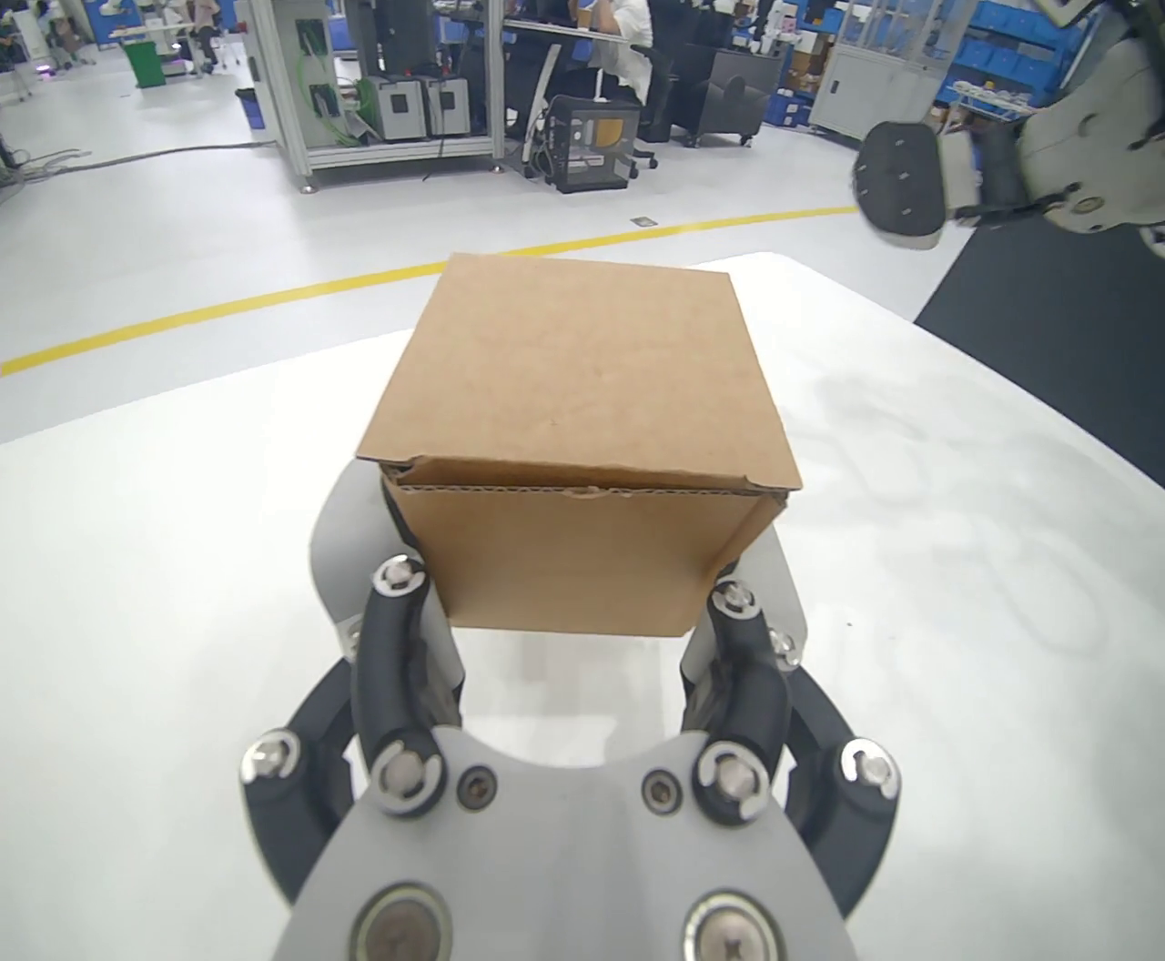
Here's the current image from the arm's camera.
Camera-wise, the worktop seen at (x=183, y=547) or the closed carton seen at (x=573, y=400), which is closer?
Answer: the closed carton
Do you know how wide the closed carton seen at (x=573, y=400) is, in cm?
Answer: about 8.1 centimetres
